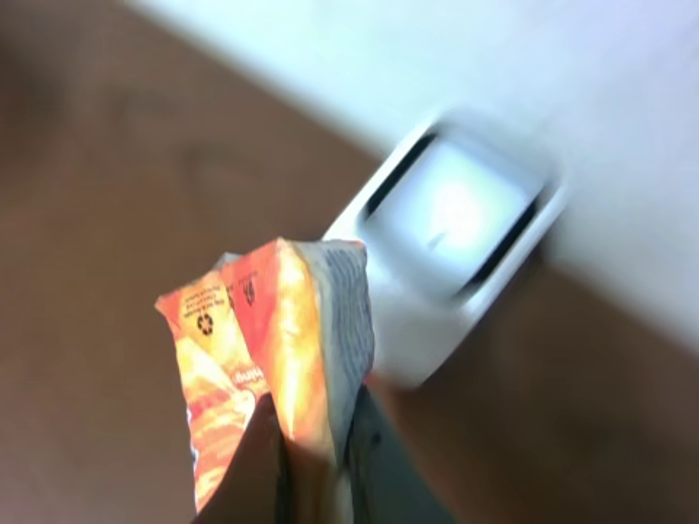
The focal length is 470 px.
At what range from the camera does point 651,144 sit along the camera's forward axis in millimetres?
246

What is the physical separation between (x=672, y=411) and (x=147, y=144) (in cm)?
38.2

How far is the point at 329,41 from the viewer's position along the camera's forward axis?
1.050 ft

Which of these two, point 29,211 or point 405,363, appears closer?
point 405,363

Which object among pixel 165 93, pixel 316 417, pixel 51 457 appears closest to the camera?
pixel 316 417

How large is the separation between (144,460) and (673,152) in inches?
11.98

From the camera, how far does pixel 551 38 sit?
239 mm

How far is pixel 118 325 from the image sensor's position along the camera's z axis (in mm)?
266

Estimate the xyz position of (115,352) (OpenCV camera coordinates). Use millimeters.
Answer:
(-133, 52, 258)

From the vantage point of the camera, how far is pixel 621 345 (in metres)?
0.31

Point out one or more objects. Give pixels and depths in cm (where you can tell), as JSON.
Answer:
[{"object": "scanner", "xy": [456, 249], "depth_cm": 24.2}, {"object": "packet", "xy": [267, 363]}]

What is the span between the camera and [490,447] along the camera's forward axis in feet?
0.87

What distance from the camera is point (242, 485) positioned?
0.06 m

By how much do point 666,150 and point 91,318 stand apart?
0.32 m

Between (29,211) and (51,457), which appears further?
(29,211)

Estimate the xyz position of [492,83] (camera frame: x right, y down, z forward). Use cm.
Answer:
(8.0, -10.0, 27.2)

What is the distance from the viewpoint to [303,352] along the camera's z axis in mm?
77

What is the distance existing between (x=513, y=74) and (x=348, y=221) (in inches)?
4.69
